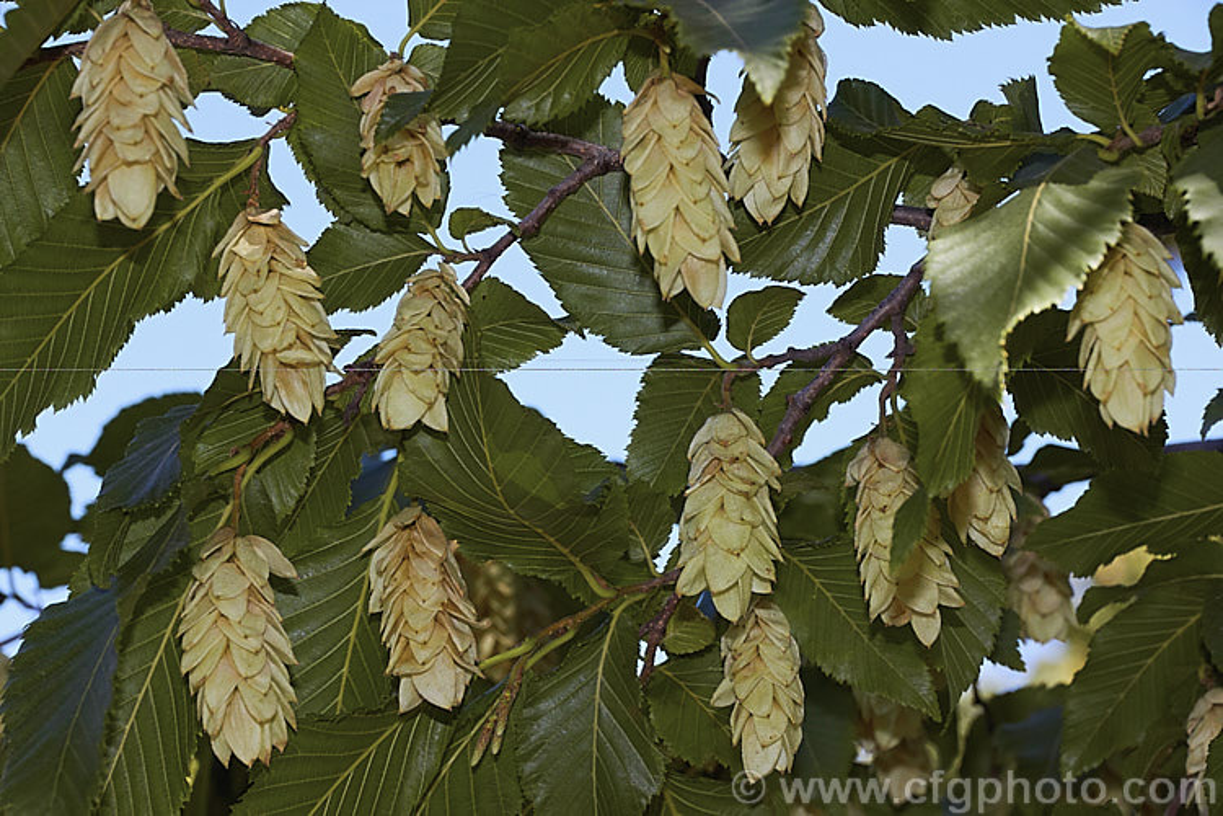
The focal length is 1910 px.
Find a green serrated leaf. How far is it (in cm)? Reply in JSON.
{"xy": [599, 247], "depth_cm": 38.5}
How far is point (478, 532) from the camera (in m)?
0.359
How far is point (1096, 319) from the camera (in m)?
0.309
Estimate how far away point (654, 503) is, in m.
0.387
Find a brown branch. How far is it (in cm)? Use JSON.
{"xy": [843, 356], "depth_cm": 38.4}
